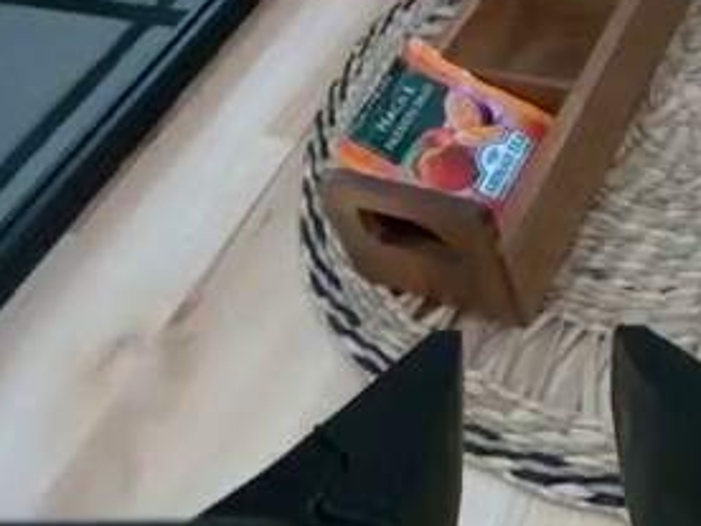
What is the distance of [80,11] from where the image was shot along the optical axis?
2.317 metres

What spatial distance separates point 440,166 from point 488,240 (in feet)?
0.132

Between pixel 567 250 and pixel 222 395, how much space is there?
15.2 centimetres

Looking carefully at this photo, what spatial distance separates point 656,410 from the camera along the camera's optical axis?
3.23 inches

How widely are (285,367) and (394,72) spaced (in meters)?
0.127

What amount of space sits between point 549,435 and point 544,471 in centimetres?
1.3

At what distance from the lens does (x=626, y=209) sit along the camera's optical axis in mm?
328

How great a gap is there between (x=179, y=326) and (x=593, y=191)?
18.9 cm

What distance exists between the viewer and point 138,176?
0.452 m

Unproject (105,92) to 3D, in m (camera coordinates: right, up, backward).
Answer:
(-0.574, 0.407, -2.038)

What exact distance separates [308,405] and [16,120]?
1971 mm

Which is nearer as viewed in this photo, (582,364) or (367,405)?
(367,405)

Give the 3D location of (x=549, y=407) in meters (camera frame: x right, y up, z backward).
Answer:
(0.071, -0.052, -0.288)

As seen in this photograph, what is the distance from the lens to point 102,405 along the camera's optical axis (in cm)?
36.5

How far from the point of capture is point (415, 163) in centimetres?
30.1

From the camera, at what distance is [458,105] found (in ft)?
1.035

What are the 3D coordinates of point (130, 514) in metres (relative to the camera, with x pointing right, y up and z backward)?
(-0.081, -0.094, -0.328)

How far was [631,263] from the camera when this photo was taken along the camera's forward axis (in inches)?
12.30

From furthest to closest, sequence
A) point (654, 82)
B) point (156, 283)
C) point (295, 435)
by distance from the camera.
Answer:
1. point (156, 283)
2. point (654, 82)
3. point (295, 435)

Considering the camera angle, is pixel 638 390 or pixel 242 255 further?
pixel 242 255

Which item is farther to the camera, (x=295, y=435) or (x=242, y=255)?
(x=242, y=255)

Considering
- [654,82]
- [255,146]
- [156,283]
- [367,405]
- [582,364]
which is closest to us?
[367,405]

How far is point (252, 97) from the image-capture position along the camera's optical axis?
1.519 ft
